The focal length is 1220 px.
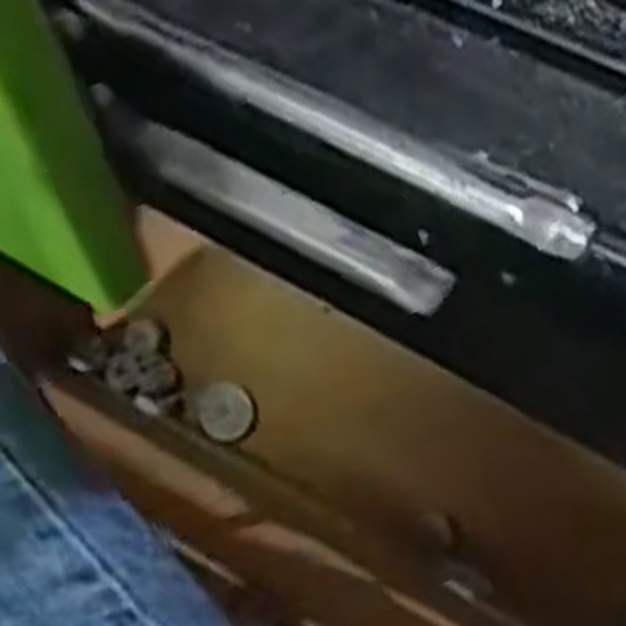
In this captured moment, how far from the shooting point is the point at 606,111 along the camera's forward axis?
0.45 meters

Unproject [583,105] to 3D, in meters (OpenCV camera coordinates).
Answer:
(0.101, -0.077, 0.447)

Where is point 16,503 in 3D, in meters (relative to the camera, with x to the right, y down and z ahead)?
(-0.097, 0.062, 0.410)

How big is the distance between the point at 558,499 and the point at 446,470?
103 mm

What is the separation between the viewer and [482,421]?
0.98 m

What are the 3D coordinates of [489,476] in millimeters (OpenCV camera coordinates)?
(148, 137, 1015)

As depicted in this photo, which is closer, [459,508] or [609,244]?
[609,244]

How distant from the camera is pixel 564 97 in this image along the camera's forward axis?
1.474 feet

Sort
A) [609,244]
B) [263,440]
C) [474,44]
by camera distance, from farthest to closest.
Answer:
[263,440], [474,44], [609,244]

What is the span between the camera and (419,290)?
0.35 m

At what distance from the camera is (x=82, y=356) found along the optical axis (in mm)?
935

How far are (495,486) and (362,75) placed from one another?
0.61m

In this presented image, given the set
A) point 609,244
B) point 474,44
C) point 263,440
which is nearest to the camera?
point 609,244

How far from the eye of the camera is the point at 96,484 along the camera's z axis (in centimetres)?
43.7

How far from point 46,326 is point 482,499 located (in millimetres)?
389

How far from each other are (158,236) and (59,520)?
508mm

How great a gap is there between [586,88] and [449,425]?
22.14 inches

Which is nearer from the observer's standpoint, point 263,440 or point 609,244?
point 609,244

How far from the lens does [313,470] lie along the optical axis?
997 millimetres

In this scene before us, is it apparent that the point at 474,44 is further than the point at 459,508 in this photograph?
No

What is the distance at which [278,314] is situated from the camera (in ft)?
2.97

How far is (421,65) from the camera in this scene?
1.536 ft

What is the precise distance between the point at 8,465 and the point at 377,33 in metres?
0.21
